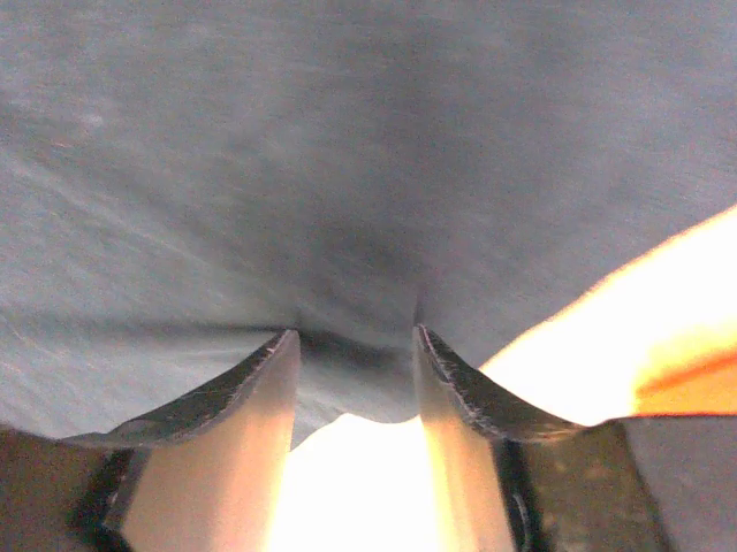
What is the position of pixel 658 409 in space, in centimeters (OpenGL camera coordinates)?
(12.0, -5.4, -18.7)

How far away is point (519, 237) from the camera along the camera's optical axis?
0.138 m

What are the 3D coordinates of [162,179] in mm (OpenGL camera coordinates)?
(-55, 26, -120)

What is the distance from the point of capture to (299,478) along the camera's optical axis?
0.250 meters

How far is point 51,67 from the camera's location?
99 mm

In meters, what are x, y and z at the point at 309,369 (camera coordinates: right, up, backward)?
(-0.024, -0.036, -0.180)

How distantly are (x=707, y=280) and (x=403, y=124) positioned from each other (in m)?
0.123

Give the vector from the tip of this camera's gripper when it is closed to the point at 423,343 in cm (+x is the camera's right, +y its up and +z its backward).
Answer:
(2.0, 0.1, 2.3)

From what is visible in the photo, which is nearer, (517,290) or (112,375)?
(517,290)

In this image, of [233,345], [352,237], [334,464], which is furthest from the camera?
[334,464]

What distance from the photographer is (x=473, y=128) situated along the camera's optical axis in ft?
0.369

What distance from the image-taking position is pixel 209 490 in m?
0.064

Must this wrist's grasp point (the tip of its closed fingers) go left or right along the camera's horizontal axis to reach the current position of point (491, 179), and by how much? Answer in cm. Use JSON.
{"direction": "right", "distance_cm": 3.8}

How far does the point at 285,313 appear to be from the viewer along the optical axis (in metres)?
0.158

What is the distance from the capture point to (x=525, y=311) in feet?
0.531

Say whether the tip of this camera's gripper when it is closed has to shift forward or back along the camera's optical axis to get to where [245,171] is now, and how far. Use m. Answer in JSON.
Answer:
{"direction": "back", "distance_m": 0.030}

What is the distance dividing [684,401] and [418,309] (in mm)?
119

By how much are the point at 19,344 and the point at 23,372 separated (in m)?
0.019

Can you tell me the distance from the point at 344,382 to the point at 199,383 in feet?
0.194

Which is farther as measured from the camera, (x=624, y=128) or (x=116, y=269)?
(x=116, y=269)

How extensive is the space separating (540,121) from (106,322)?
0.154 m

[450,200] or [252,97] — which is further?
[450,200]

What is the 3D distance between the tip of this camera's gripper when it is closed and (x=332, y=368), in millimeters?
37

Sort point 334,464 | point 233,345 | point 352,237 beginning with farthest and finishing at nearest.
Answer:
1. point 334,464
2. point 233,345
3. point 352,237

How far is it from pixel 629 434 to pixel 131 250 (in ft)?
0.460

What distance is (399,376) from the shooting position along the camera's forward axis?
0.186 metres

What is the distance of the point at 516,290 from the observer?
155mm
